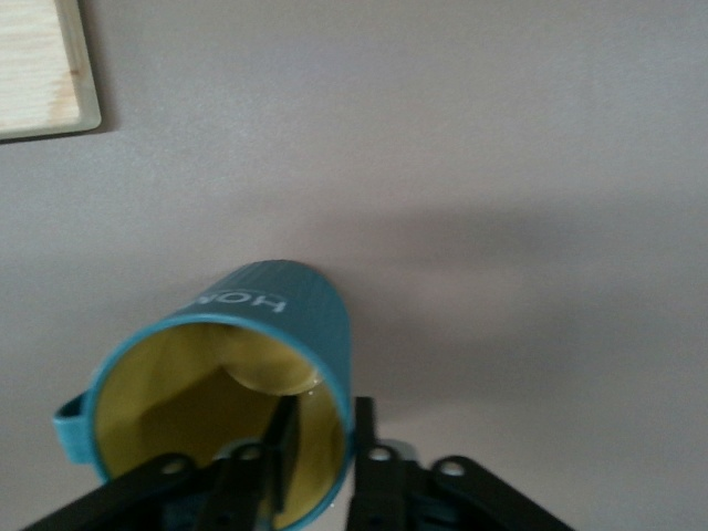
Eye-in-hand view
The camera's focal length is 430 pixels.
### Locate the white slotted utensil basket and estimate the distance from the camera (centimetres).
no white slotted utensil basket visible

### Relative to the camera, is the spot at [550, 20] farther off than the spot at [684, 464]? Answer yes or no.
no

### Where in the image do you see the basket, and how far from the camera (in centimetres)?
can't see any basket

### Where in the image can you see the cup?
[282, 315]

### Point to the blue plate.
not in frame

